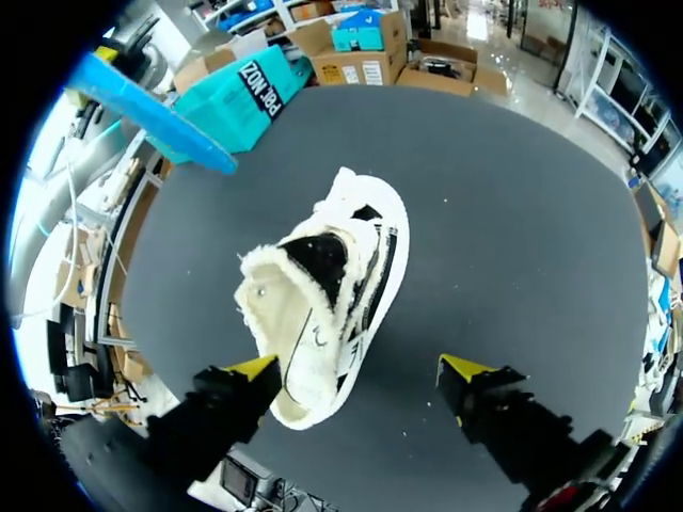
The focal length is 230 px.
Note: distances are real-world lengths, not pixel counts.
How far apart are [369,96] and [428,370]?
45.3 cm

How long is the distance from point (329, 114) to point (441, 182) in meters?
0.246

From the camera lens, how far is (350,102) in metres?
0.331

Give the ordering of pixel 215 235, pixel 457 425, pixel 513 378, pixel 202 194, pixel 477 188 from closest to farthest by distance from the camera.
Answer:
1. pixel 513 378
2. pixel 457 425
3. pixel 477 188
4. pixel 215 235
5. pixel 202 194

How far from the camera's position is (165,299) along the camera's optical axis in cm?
30.2

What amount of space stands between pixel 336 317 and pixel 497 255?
0.195m

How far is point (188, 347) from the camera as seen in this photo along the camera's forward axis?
0.871 ft

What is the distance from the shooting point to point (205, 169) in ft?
1.223

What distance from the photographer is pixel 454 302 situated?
0.699ft

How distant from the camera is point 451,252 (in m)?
0.226

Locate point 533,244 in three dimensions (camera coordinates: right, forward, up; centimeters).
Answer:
(21.3, 20.7, 3.4)

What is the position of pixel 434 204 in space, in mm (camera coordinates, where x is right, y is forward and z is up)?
(92, 244, 80)

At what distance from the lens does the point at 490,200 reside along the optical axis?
23.2 centimetres

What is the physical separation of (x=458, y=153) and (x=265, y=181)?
0.291m

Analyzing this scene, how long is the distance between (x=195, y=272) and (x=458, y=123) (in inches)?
19.26

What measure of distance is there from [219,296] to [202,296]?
0.042 meters

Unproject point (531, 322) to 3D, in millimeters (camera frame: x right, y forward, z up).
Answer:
(193, 187, -55)

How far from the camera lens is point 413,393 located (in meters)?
0.198

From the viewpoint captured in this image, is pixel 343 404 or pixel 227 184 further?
pixel 227 184

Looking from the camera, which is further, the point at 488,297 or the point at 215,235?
the point at 215,235

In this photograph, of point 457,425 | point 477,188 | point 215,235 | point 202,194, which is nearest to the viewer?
point 457,425

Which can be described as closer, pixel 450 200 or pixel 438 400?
pixel 438 400

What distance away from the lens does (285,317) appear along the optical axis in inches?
7.19
